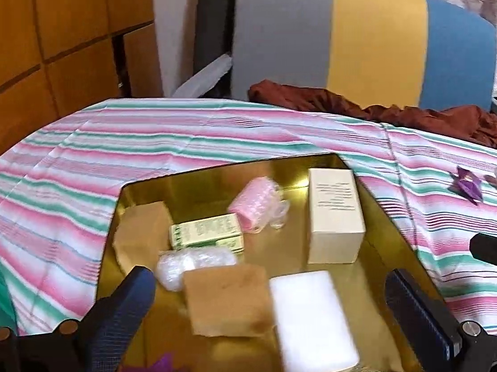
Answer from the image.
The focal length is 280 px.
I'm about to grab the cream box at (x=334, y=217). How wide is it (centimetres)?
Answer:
I'd put it at 5 centimetres.
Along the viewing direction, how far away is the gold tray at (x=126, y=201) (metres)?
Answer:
Roughly 0.29 metres.
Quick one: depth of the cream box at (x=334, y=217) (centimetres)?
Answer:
25 centimetres.
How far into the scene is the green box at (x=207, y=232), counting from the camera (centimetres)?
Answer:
I'd estimate 27 centimetres.
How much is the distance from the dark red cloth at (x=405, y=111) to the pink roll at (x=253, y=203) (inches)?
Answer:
They're about 17 inches apart.
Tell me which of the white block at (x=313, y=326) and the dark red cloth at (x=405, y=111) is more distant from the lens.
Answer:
It's the dark red cloth.
